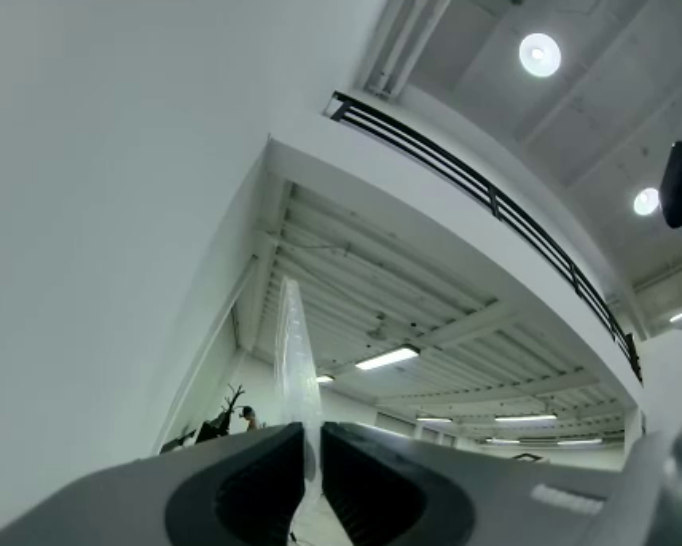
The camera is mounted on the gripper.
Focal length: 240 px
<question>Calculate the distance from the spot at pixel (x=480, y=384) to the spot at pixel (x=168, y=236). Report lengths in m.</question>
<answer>Roughly 4.51 meters in a straight line.</answer>
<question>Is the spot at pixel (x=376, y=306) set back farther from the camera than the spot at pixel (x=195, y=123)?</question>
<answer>Yes</answer>
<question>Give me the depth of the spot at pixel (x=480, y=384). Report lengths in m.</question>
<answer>Looks like 3.49 meters.</answer>
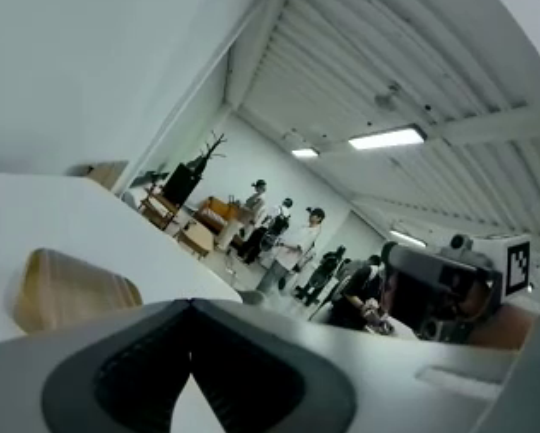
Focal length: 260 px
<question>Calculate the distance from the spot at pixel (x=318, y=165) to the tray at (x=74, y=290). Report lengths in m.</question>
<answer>Roughly 4.89 meters in a straight line.</answer>
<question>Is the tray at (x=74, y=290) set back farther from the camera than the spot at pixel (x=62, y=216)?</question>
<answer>No</answer>
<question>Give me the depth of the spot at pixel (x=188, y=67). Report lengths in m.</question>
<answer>Looks like 1.32 meters.</answer>
